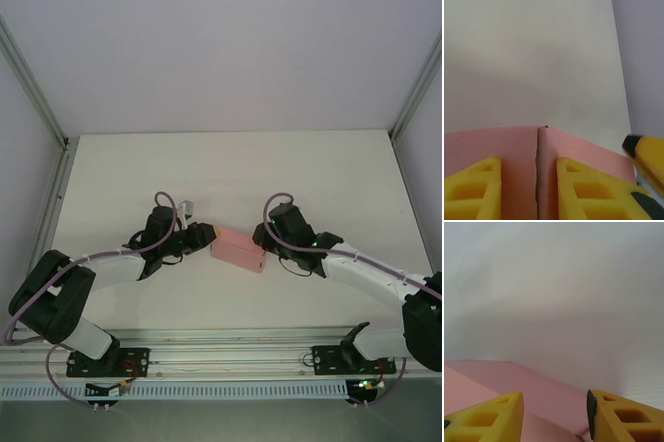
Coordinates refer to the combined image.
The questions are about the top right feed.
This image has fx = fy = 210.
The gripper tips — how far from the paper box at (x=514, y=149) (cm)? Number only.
1.6
